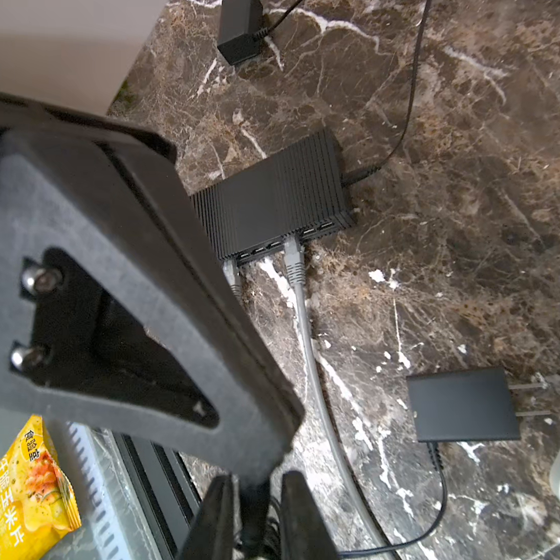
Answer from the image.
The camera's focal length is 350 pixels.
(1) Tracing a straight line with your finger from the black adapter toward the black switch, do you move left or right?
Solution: Left
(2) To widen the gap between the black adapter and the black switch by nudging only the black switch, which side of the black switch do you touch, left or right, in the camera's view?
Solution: Right
